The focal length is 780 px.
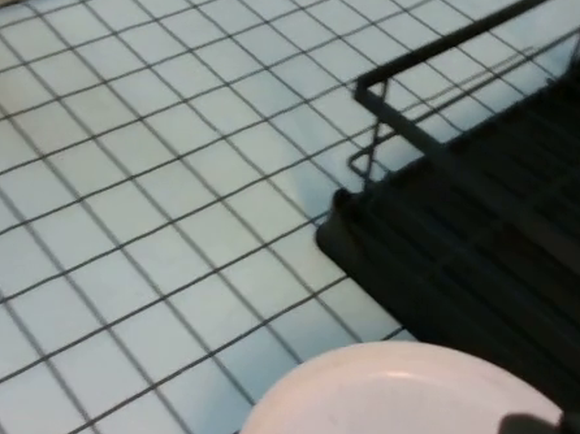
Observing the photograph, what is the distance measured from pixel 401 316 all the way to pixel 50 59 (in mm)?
314

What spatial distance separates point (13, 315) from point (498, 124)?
0.36m

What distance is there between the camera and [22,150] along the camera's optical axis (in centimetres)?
50.1

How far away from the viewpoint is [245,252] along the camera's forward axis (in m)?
0.47

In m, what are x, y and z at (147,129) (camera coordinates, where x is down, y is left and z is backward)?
(-0.060, 0.097, -0.531)

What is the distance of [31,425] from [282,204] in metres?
0.21

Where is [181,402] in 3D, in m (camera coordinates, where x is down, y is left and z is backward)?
(0.096, 0.056, -0.399)

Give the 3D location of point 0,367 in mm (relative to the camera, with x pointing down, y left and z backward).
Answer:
(78, 149, -395)

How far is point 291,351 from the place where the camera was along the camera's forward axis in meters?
0.43

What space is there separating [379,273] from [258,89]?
0.19 m

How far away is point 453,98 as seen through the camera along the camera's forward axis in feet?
1.97

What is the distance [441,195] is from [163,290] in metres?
0.19

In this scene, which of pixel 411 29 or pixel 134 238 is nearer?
pixel 134 238

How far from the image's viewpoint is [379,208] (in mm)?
493

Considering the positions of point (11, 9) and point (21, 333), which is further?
point (11, 9)

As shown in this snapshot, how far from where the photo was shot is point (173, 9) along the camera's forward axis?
0.63 meters

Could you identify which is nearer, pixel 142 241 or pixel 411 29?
pixel 142 241

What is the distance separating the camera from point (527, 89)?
61.7cm

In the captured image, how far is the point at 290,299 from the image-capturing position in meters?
0.45

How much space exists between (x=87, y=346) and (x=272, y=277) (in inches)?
4.49

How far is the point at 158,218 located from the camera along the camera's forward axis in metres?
0.48
